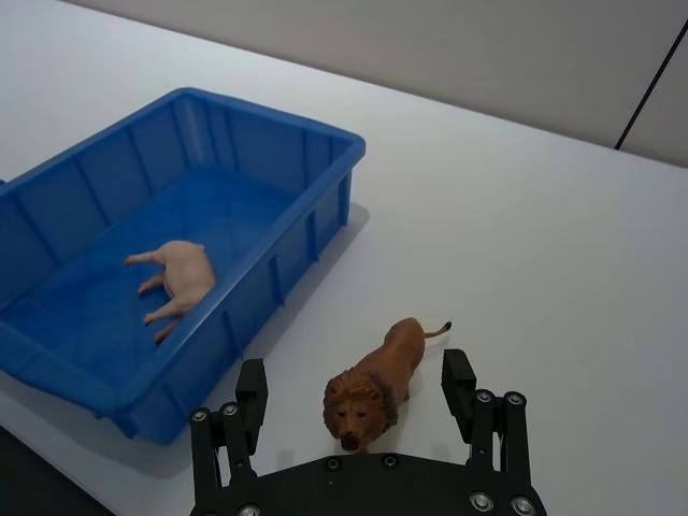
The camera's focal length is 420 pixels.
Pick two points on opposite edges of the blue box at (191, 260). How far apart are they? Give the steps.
True size ≈ 17.9 cm
Edge pixels: (57, 156), (266, 319)
Size in pixels = √((266 - 57)² + (319 - 156)²) = 265 px
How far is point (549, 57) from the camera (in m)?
0.430
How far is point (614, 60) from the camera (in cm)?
40.6
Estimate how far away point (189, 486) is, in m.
0.213
